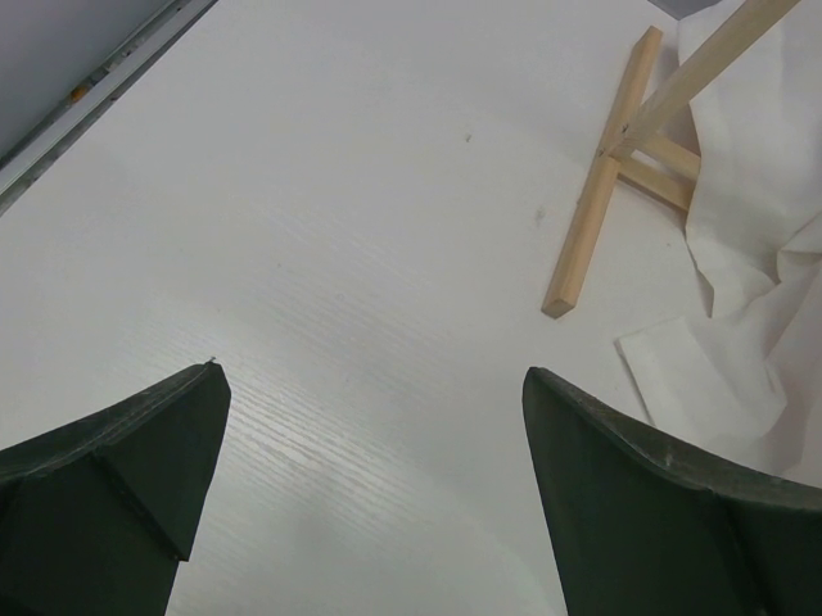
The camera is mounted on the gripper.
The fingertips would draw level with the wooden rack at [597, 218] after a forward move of 204 mm.
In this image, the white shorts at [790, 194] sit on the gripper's right.
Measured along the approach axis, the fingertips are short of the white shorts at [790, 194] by 218 mm.
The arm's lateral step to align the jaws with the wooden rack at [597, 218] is 141 mm right.
